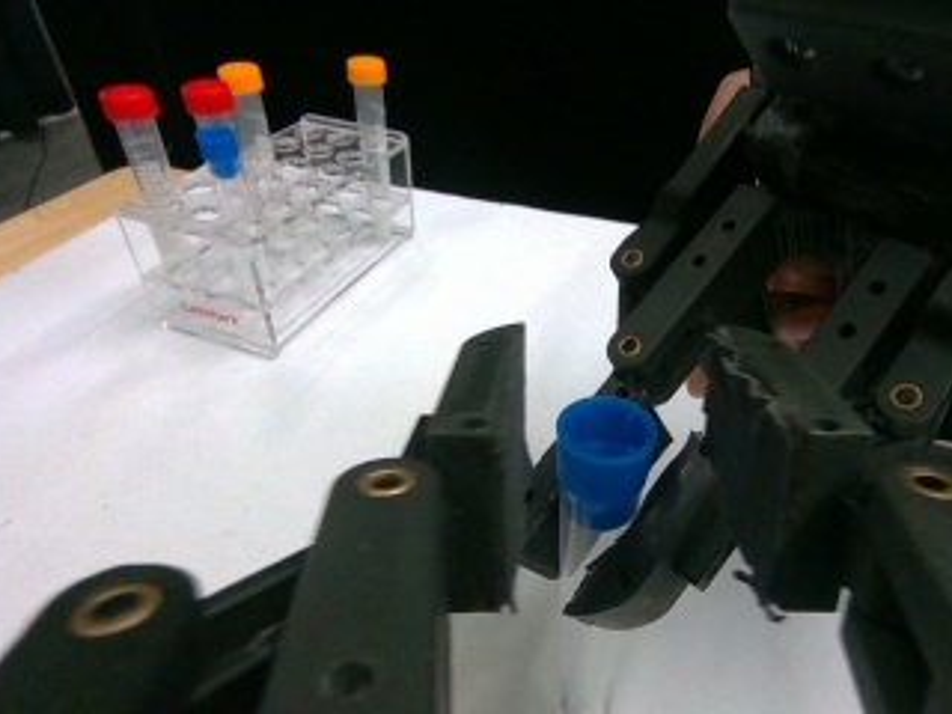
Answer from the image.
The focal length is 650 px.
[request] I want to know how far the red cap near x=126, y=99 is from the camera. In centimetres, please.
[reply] Somewhere near 28.9 centimetres.
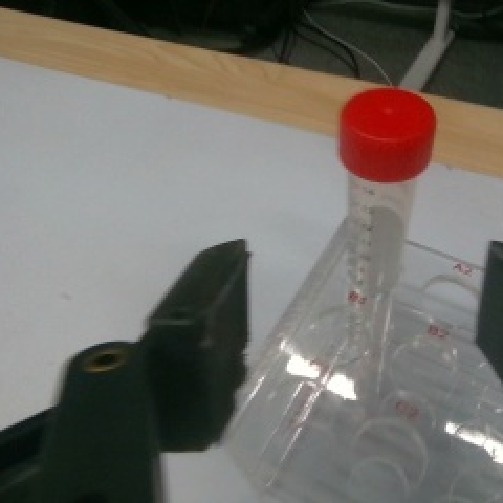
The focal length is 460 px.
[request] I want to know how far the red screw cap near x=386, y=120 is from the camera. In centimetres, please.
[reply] Somewhere near 9.4 centimetres.
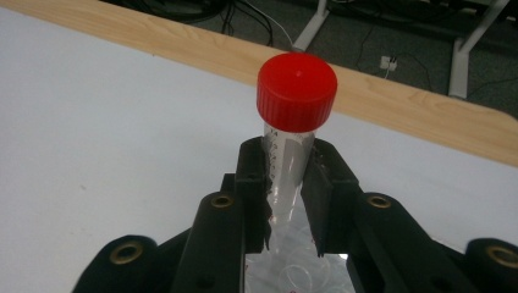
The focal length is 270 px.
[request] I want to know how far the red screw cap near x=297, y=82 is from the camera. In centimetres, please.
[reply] Somewhere near 5.5 centimetres.
